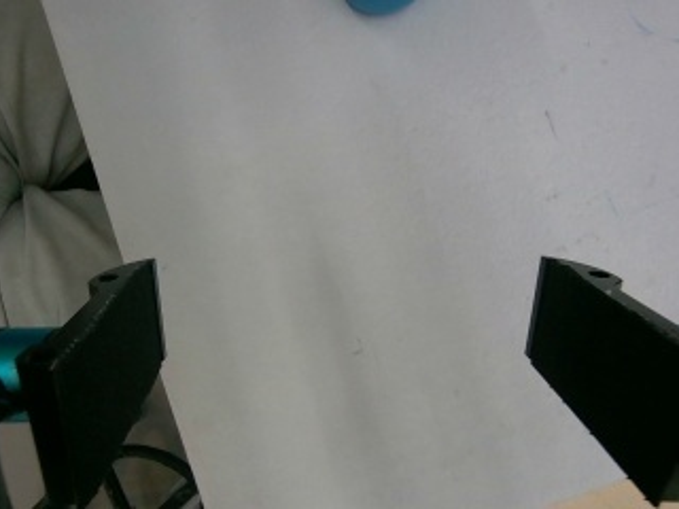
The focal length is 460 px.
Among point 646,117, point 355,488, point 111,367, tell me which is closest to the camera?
point 111,367

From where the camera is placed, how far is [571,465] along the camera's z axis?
0.793 feet

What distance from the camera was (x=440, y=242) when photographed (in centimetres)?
24.6

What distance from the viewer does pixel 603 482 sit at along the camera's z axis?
0.794ft

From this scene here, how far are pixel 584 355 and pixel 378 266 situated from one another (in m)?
0.157

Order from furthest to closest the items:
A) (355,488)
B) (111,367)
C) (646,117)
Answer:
(646,117)
(355,488)
(111,367)

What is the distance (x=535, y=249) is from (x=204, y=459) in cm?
20.2

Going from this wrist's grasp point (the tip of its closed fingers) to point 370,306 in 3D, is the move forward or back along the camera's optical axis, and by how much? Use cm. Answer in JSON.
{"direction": "forward", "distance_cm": 12.9}

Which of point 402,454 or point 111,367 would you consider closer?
point 111,367

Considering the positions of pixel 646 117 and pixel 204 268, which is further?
pixel 646 117

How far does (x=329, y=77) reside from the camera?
9.84 inches

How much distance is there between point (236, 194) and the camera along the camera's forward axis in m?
0.242

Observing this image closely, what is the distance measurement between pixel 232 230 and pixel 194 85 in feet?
0.271

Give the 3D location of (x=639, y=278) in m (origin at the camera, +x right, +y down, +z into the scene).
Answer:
(0.153, 0.013, 0.251)

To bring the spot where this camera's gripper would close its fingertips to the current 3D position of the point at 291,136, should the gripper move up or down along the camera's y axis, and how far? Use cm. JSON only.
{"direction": "up", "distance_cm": 6.9}

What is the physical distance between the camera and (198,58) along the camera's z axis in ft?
0.809

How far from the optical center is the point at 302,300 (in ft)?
0.785

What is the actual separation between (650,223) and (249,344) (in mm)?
217

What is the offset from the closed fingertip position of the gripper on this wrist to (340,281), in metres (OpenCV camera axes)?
(0.002, 0.007, 0.129)

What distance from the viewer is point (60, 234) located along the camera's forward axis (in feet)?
1.146

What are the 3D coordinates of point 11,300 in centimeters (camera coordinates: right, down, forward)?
(-25.0, 3.5, 32.9)

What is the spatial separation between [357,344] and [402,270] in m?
0.045

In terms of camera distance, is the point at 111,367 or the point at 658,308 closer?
the point at 111,367

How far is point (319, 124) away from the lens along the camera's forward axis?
0.811ft

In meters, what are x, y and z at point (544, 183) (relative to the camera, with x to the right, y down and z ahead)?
(0.107, -0.037, 0.252)

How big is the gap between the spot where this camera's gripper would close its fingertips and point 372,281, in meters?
0.131

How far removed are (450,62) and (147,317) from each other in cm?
22.4
